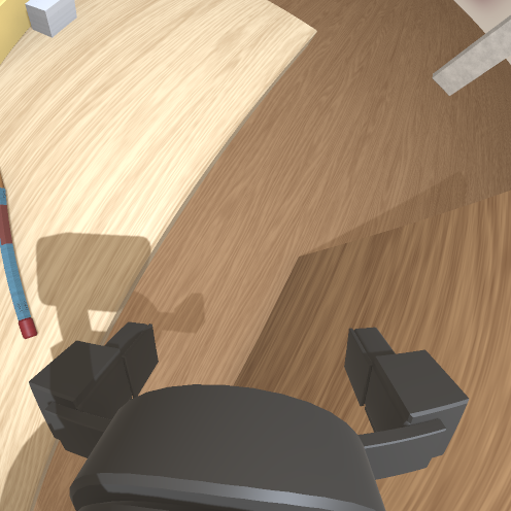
How should I move — left/right, up/down — so the gripper aims at the pencil near (x=10, y=260)? Give it in centimetres. -> Before approaching the pencil near (x=10, y=260), the arm must first move 13.4 centimetres to the left and 4.5 centimetres up.
In the left-right direction, how far is the cube near (x=52, y=10) from the fingers? Give it in centimetres. -> With respect to the gripper tips, the lateral displacement of the cube near (x=52, y=10) is 15.4 centimetres to the left.
Relative to the gripper's current aim, how far over and up or down is the block near (x=22, y=15)? Give it in centimetres. -> Aiming the tool tip at the block near (x=22, y=15) without moving forward requires 18.9 centimetres to the left and 22.9 centimetres up.
If the gripper moves 5 centimetres in the direction it points, is it still short of the block near (x=22, y=15), or not? (Y/N) -> N
What 3D move, in the hand's own frame, puts the fingertips on the spot at pixel (x=503, y=343)? Give it in centimetres. -> The gripper-frame move from the fingertips to the spot at pixel (x=503, y=343) is 24.6 centimetres to the right, 6.7 centimetres down and 6.6 centimetres forward.
The spot at pixel (x=148, y=151) closer than 9.8 centimetres to the fingertips? (Y/N) -> N
What's the forward offset of the cube near (x=52, y=10) from the fingertips along the tool axis? Give it in centimetres. -> Along the gripper's pointing direction, the cube near (x=52, y=10) lies ahead of the fingertips by 2.5 centimetres.
